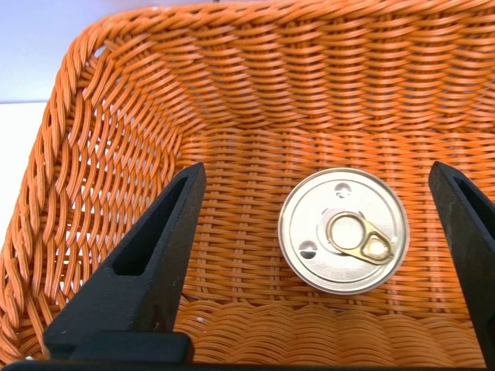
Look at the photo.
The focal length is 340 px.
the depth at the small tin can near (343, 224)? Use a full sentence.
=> The small tin can near (343, 224) sits 7.4 inches from the camera.
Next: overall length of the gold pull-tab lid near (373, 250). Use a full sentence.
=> The maximum extent of the gold pull-tab lid near (373, 250) is roughly 1.5 inches.
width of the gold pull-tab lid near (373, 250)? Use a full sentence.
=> The gold pull-tab lid near (373, 250) is roughly 0.8 inches across.
